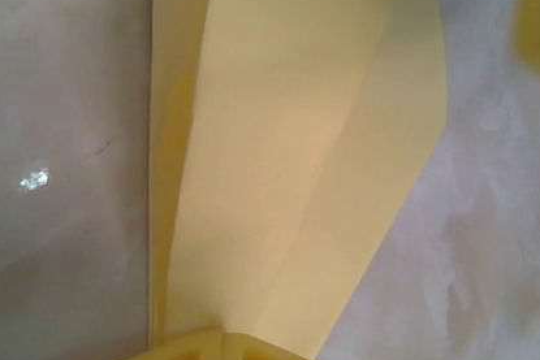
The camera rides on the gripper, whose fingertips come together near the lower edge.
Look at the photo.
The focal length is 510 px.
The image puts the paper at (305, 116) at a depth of 4.4 inches.
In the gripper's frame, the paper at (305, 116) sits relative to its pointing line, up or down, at 1.3 inches up.
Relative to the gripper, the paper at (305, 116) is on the right.
